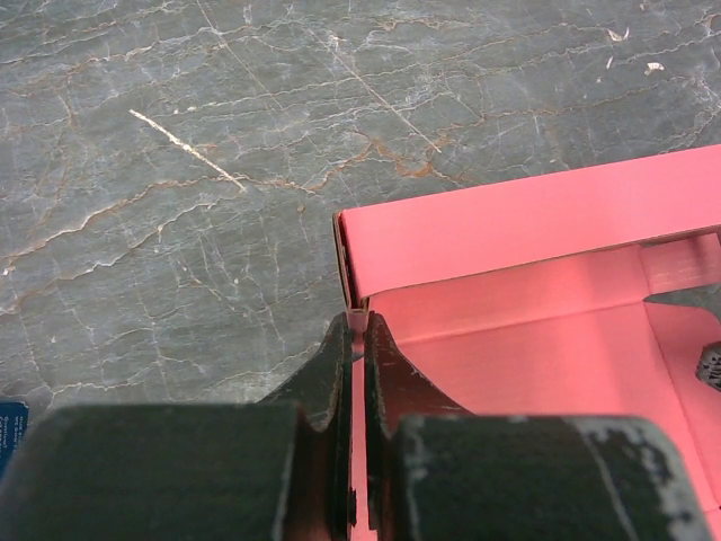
| the point at (219, 109) depth from viewpoint | 20 cm. |
| the point at (590, 195) range from camera | 11 cm. |
| the point at (498, 370) depth | 17 cm. |
| the point at (597, 224) z distance from camera | 10 cm. |
| the point at (364, 28) depth estimate | 22 cm. |
